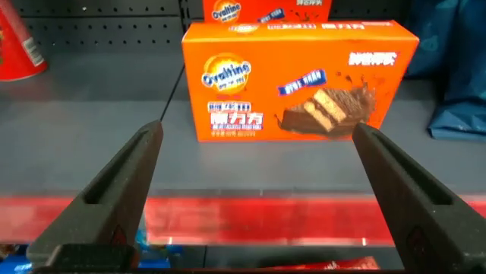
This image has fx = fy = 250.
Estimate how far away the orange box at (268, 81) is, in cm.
21.7
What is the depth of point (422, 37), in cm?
33.5
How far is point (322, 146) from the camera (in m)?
0.25
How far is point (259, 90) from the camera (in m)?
0.22
